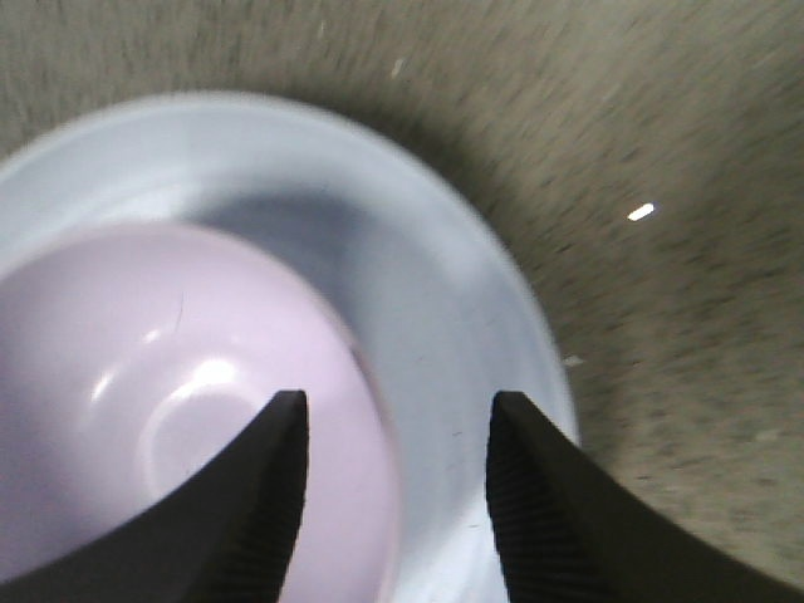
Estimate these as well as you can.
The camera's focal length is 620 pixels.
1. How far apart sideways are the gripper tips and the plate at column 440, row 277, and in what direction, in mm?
12 millimetres right
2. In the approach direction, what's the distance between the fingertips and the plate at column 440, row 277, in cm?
7.7 centimetres
